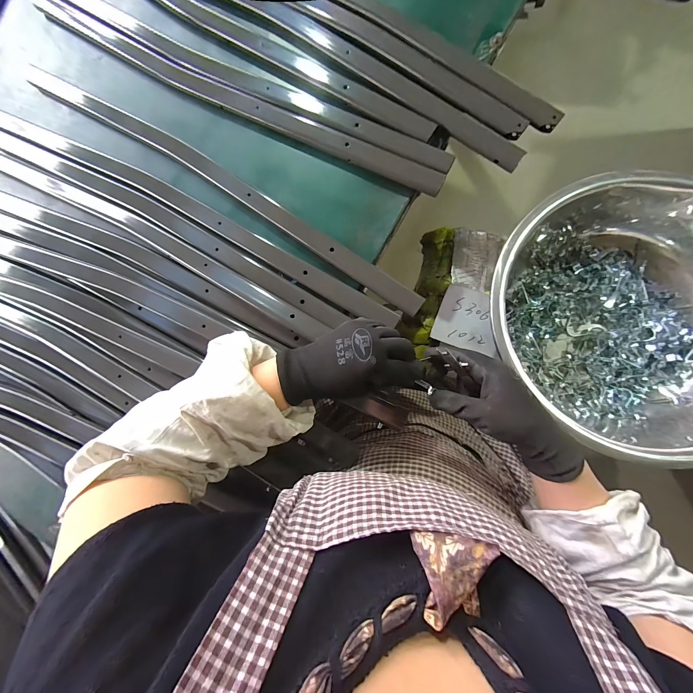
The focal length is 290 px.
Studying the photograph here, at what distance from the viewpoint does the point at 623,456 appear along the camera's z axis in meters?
0.34

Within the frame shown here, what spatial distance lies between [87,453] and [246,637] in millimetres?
197

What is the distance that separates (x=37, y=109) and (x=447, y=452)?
0.83 metres

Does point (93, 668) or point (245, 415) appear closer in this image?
point (93, 668)

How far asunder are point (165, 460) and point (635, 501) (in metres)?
0.45

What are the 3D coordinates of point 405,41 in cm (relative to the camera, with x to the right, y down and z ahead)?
(8.3, -43.0, 41.1)

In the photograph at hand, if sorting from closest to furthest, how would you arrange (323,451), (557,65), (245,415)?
(245,415) → (323,451) → (557,65)

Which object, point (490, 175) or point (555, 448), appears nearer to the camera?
point (555, 448)

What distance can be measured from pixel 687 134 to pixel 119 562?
209.0 centimetres

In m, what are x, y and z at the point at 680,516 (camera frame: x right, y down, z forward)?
(1.196, 0.609, 1.043)

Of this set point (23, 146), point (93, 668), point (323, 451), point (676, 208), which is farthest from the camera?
point (23, 146)

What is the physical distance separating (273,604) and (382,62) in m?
0.60

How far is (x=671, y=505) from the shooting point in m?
1.03

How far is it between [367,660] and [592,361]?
1.691 feet

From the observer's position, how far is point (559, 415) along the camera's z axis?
0.37 metres

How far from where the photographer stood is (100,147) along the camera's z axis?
45.2cm

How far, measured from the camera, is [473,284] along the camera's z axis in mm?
506

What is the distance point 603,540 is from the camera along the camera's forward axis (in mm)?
270

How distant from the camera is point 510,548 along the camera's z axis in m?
0.20

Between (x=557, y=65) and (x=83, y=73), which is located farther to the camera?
(x=557, y=65)

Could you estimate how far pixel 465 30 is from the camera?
0.40m

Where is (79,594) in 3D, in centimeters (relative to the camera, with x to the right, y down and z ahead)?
(-16.2, 15.1, 17.6)

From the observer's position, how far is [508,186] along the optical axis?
113.3 centimetres
